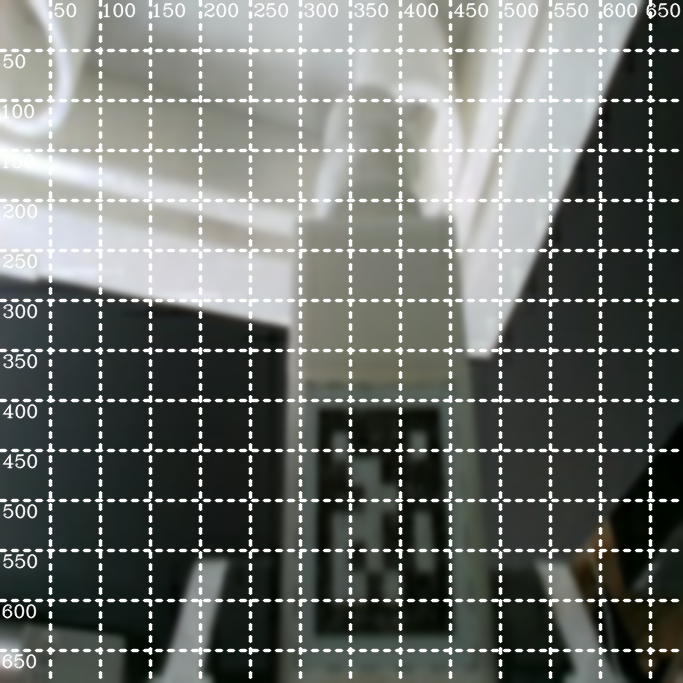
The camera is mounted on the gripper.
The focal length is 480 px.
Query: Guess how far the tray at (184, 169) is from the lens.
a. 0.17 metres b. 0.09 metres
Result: a. 0.17 metres
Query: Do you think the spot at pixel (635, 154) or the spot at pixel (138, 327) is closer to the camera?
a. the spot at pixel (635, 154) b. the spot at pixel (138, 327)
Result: a. the spot at pixel (635, 154)
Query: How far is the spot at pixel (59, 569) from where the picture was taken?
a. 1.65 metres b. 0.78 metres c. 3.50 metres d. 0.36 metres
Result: d. 0.36 metres
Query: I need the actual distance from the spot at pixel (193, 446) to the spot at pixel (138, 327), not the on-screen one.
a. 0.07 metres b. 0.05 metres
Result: a. 0.07 metres
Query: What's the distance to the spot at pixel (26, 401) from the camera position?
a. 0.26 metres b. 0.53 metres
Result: a. 0.26 metres
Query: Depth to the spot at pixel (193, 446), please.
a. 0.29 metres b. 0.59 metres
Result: a. 0.29 metres
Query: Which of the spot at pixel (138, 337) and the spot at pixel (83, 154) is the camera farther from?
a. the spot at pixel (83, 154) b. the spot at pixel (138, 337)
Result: b. the spot at pixel (138, 337)
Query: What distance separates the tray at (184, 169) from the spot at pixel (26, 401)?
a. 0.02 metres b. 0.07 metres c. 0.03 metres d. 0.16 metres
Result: d. 0.16 metres
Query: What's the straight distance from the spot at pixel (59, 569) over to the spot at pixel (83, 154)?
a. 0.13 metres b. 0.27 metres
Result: b. 0.27 metres
